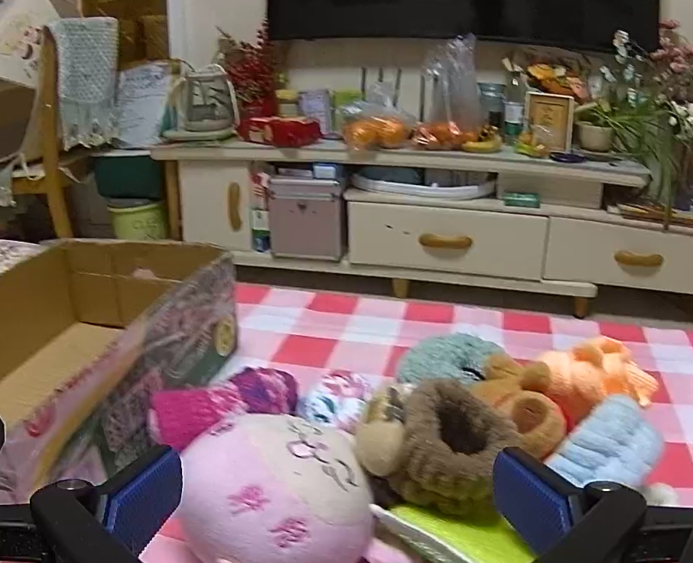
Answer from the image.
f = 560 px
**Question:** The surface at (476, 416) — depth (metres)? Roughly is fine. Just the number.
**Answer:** 0.3

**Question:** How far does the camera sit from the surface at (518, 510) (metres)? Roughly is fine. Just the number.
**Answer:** 0.1

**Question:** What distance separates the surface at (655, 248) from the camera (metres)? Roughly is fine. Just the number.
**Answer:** 1.3

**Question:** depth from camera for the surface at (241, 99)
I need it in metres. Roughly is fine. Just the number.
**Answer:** 1.6

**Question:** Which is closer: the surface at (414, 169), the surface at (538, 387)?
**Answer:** surface at (538, 387)

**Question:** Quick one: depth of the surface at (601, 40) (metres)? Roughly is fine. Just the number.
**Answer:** 1.4

